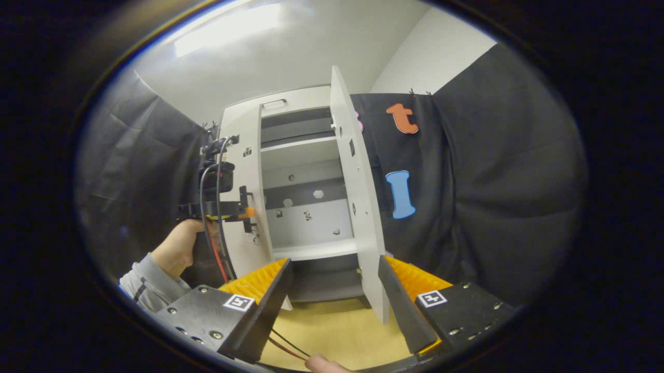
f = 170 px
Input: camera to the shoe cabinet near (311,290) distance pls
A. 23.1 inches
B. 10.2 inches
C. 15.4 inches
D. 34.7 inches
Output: A.
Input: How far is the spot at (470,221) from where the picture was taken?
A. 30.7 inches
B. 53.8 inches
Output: A.
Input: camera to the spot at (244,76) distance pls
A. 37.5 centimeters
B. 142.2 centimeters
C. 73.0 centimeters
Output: B.
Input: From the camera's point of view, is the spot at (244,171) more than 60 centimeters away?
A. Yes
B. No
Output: B.
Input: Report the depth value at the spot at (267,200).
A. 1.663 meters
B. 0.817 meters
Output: B.
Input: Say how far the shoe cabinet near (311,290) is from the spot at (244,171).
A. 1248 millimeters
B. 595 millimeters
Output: B.
